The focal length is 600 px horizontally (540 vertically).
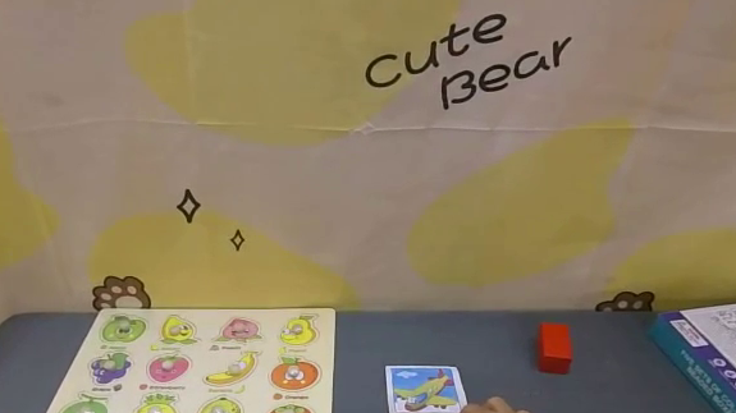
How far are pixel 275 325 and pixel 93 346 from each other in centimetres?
22.0

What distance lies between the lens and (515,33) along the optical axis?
0.589 m

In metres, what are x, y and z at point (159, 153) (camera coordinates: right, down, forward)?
(-0.217, -0.061, 0.636)

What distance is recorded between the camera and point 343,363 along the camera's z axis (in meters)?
0.671

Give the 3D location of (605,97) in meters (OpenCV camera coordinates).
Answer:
(0.229, -0.114, 0.634)

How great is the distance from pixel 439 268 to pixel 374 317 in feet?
0.357

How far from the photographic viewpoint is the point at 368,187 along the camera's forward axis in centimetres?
66.6

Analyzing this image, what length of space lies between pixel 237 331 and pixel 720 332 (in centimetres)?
55.4

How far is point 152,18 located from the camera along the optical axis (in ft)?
1.868

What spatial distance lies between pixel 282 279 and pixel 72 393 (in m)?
0.277

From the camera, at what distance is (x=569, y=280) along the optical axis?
0.760 m

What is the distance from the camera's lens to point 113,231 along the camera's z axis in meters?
0.692

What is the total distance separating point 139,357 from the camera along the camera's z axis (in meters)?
0.671

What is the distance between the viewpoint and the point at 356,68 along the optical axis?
59.3 cm

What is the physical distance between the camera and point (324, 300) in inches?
29.25

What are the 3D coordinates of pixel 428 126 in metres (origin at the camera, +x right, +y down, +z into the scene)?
(0.059, -0.086, 0.630)

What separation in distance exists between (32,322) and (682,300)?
819mm

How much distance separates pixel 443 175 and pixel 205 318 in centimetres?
34.9
